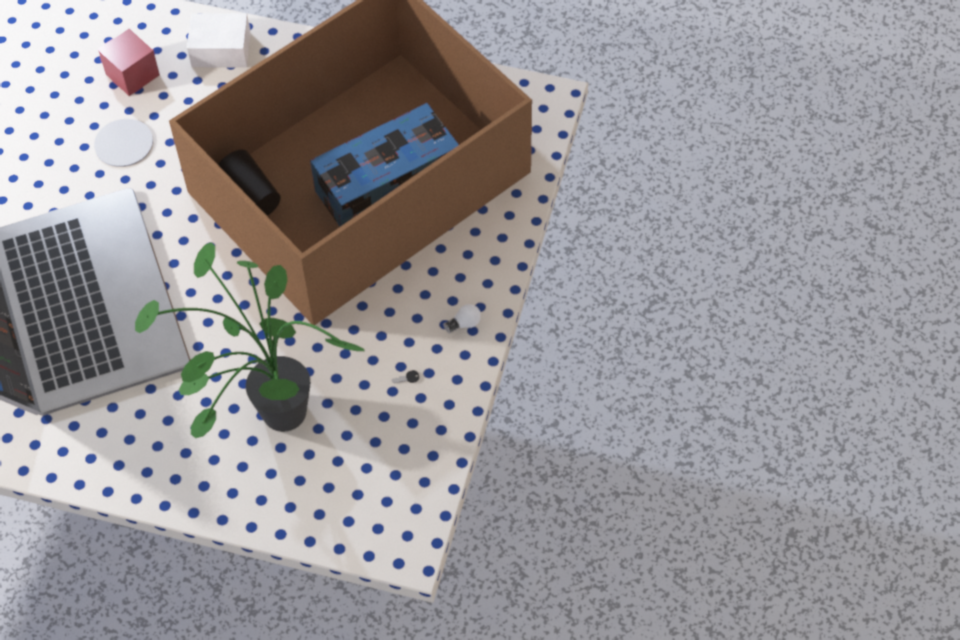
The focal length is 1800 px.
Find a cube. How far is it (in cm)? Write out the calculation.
Location: (129, 62)
Opposite edges: (113, 38), (144, 84)
Apparent span = sqrt((144 - 113)^2 + (84 - 38)^2) = 55 px
Actual span: about 8.2 cm
Depth = focal length * actual span / apparent span = 1800 * 8.2 / 55 = 268.4 cm
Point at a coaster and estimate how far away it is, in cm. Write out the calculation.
Location: (123, 142)
Opposite edges: (94, 143), (152, 143)
Apparent span = 152 - 94 = 58 px
Actual span: about 8.6 cm
Depth = focal length * actual span / apparent span = 1800 * 8.6 / 58 = 266.9 cm
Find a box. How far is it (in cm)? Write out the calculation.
Location: (379, 162)
Opposite edges: (319, 197), (436, 117)
Apparent span = sqrt((436 - 319)^2 + (197 - 117)^2) = 142 px
Actual span: about 20.3 cm
Depth = focal length * actual span / apparent span = 1800 * 20.3 / 142 = 257.3 cm
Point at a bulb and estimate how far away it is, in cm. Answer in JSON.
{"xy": [464, 318], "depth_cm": 246.8}
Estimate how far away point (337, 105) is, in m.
2.692
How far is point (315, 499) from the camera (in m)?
2.360
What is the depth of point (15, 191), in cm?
262.3
